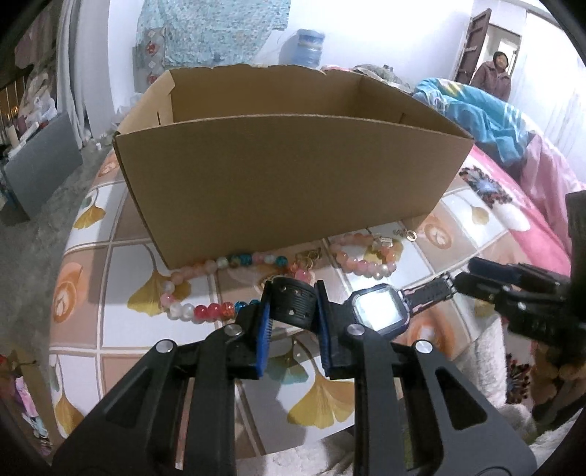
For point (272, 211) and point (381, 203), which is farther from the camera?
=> point (381, 203)
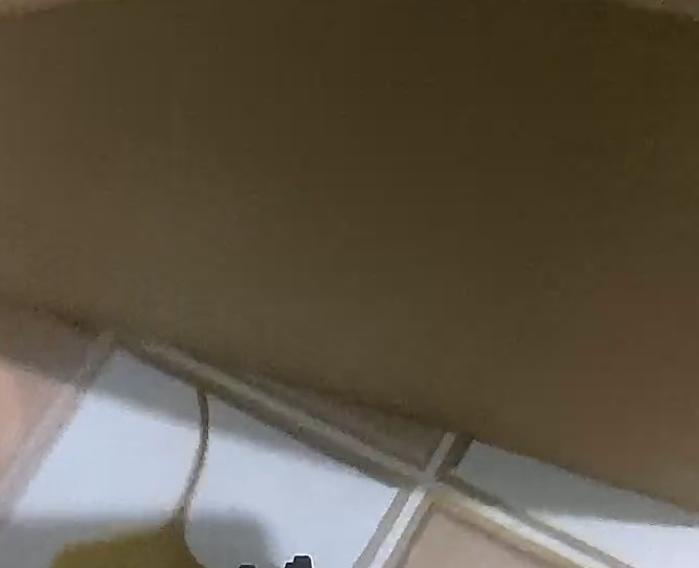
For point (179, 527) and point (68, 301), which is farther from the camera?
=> point (68, 301)
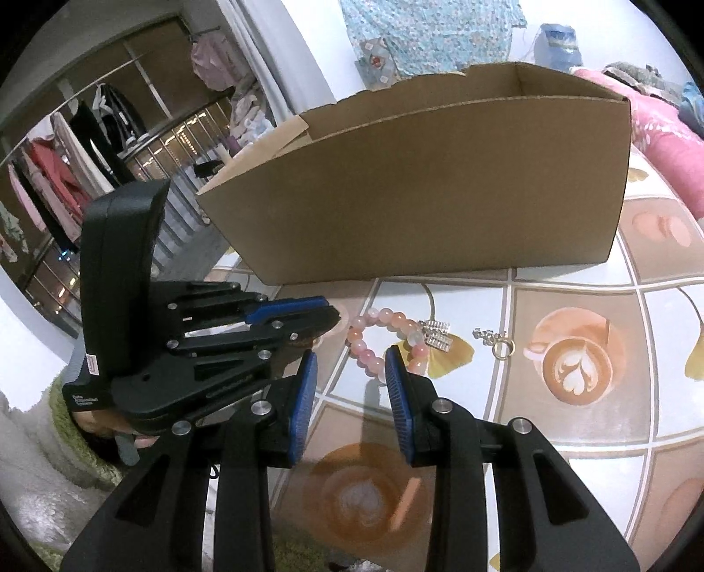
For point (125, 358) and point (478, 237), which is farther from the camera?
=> point (478, 237)
